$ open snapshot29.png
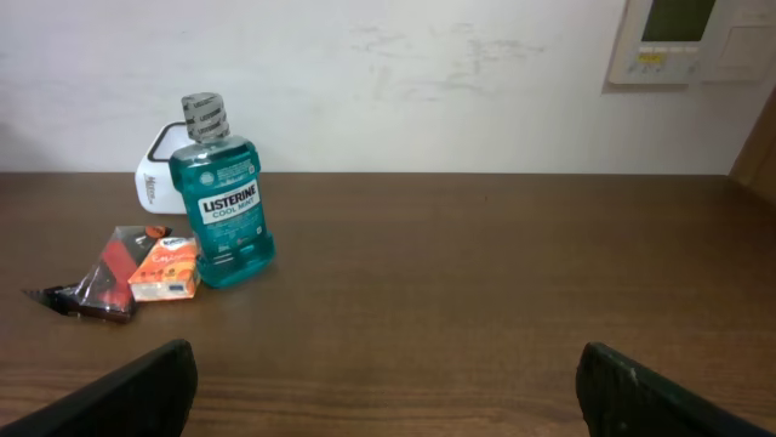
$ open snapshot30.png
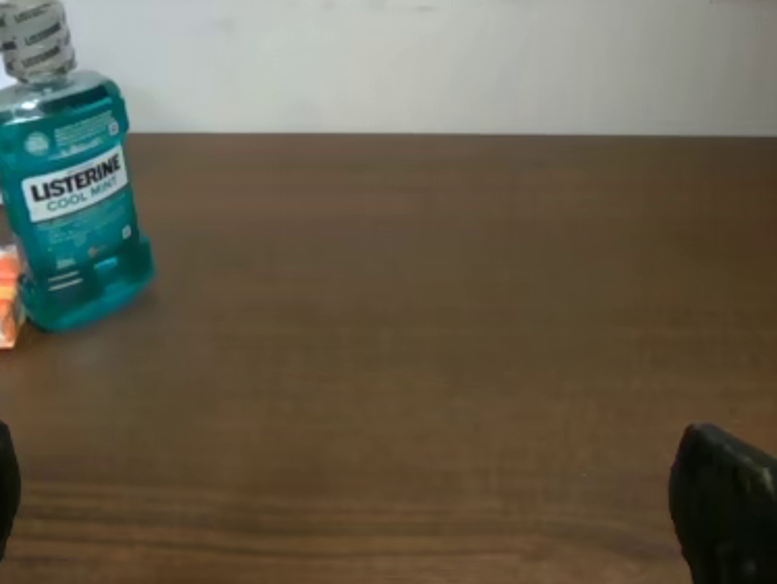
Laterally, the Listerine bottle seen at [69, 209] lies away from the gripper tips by 0.144 meters to the left.
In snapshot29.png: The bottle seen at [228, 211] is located 0.296 meters from the end effector's fingertips.
